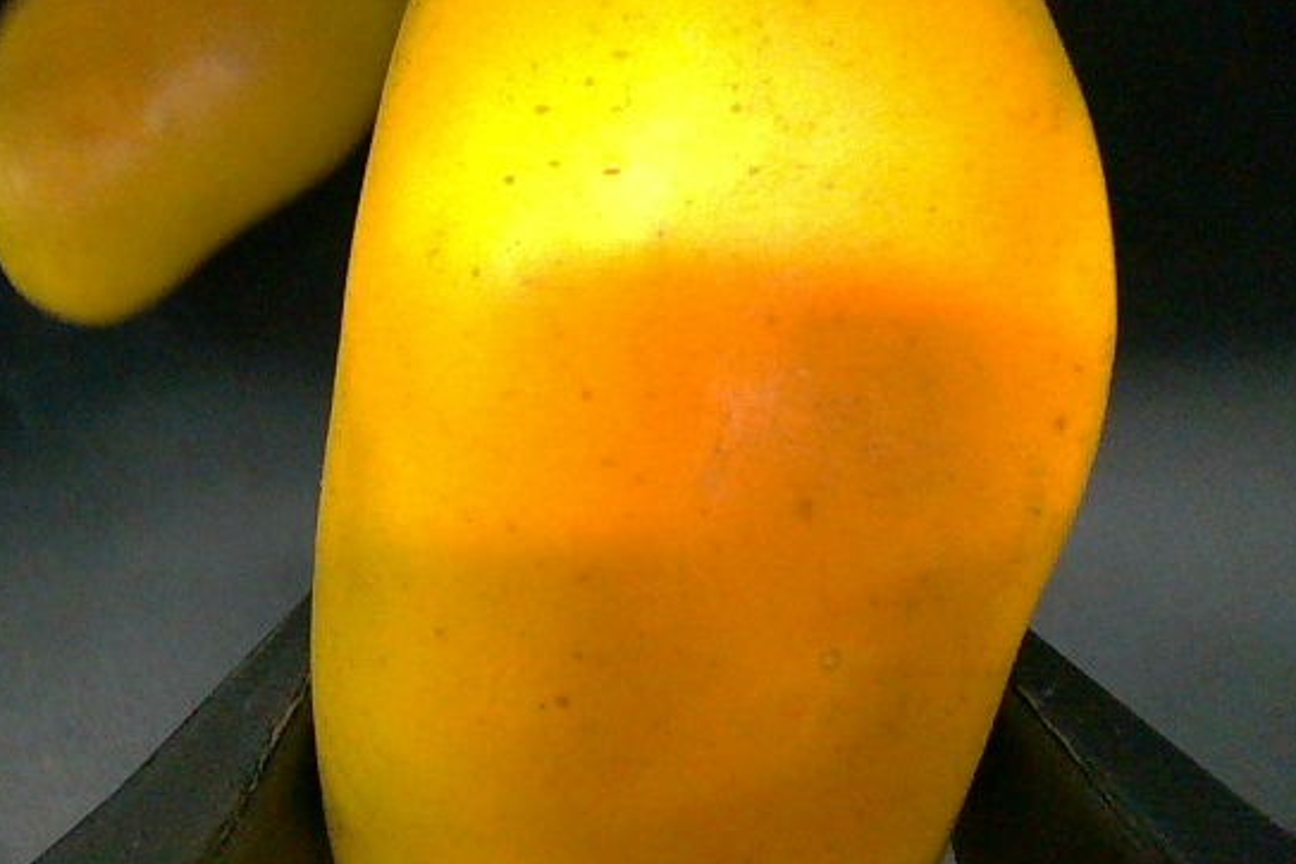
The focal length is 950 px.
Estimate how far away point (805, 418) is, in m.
0.061
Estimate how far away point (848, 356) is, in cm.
6.1
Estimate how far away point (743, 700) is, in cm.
6.2
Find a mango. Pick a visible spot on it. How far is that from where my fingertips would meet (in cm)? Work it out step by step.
Where the fingertips would meet: pixel (638, 597), depth ≈ 10.0 cm
Mango: pixel (707, 423), depth ≈ 6.0 cm
Ahead = object depth - fingertip depth = 6.0 - 10.0 = -4.0 cm
Right of the fingertips ≈ 0.1 cm
Down from the fingertips ≈ -2.0 cm
Total distance = √(ahead² + right² + down²) = √((-4.0)² + 0.1² + (-2.0)²) = 4.5 cm
